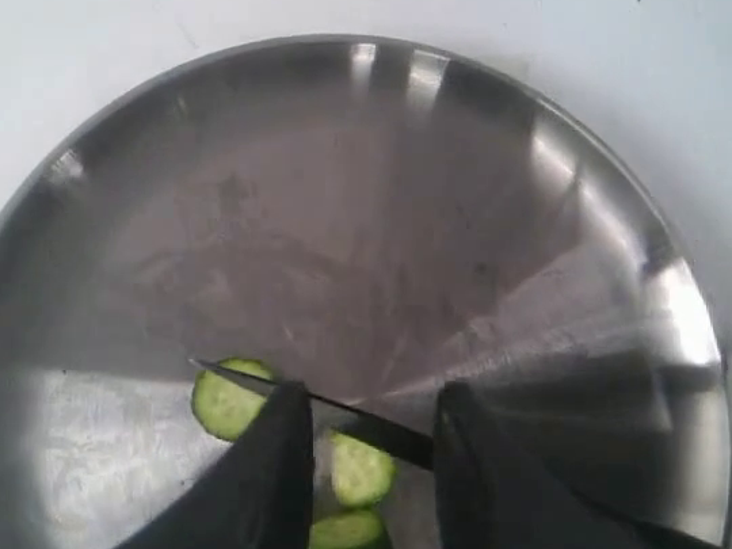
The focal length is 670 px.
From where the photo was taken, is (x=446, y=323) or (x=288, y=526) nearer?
(x=288, y=526)

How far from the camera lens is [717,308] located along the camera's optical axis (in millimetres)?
264

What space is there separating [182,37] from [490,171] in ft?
0.42

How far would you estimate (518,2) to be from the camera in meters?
0.28

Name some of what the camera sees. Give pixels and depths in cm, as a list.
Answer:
- plate (343, 202): 24.6 cm

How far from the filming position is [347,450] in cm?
22.0

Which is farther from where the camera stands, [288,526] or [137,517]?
[137,517]

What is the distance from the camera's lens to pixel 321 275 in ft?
0.78

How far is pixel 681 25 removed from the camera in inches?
11.74

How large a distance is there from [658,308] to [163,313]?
0.18 meters

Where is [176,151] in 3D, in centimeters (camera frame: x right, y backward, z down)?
(-6.7, -23.4, -4.3)

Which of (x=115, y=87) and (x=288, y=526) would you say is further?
(x=115, y=87)

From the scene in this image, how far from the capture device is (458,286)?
0.25 meters

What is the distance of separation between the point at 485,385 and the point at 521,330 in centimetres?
2.5

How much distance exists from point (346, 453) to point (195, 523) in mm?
149

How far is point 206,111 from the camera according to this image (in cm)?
23.8

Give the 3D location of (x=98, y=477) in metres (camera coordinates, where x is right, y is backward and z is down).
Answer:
(-0.082, -0.208, 0.062)

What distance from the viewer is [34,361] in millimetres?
213
